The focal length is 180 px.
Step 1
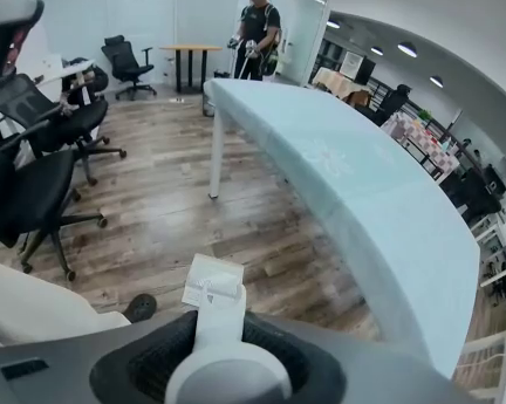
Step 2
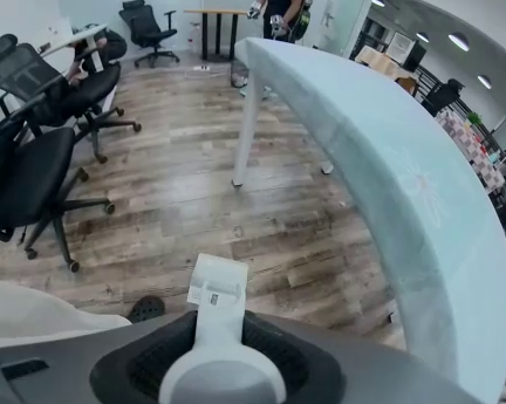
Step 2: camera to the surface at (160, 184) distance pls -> 98.0 centimetres.
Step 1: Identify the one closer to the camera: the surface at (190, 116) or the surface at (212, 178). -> The surface at (212, 178).
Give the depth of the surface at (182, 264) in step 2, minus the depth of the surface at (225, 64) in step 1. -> -228.1 centimetres.
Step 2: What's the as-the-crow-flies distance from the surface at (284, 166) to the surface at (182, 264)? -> 93.5 centimetres.
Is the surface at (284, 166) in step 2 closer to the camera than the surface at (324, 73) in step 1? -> Yes.
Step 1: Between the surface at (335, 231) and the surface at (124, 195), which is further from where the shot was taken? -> The surface at (124, 195).
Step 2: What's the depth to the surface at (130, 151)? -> 107.2 centimetres.
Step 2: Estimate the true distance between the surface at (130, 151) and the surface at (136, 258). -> 79.4 centimetres.
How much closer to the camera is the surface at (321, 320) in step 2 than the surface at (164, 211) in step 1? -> 28.8 centimetres.
